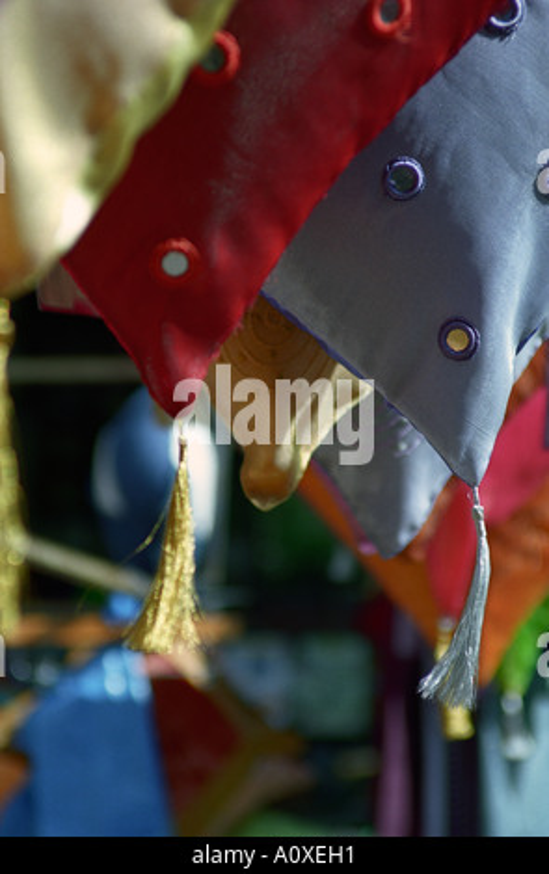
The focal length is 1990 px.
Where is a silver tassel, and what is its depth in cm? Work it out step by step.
Pixel: (466, 635)
Edge pixels: (449, 705), (477, 489)
Size in the image = √((477 − 449)² + (705 − 489)²) = 218 px
Actual size ≈ 7.7 cm
Distance from the camera = focal length × actual size / size in the image = 1990 × 7.7 / 218 = 70.3 cm
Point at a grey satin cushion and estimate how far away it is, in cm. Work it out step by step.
Pixel: (388, 480)
Edge pixels: (378, 393), (391, 555)
Size in the image = √((391 − 378)² + (555 − 393)²) = 163 px
Actual size ≈ 6.5 cm
Distance from the camera = focal length × actual size / size in the image = 1990 × 6.5 / 163 = 79.4 cm
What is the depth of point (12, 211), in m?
0.59
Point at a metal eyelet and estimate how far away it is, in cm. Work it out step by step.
Pixel: (218, 62)
Edge pixels: (203, 84), (233, 38)
Size in the image = √((233 − 203)² + (84 − 38)²) = 55 px
Actual size ≈ 1.8 cm
Distance from the camera = focal length × actual size / size in the image = 1990 × 1.8 / 55 = 65.1 cm
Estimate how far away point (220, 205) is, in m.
0.65
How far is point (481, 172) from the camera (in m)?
0.68
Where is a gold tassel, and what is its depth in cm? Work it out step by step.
Pixel: (172, 581)
Edge pixels: (160, 653), (183, 439)
Size in the image = √((183 − 160)² + (653 − 439)²) = 215 px
Actual size ≈ 7.6 cm
Distance from the camera = focal length × actual size / size in the image = 1990 × 7.6 / 215 = 70.3 cm
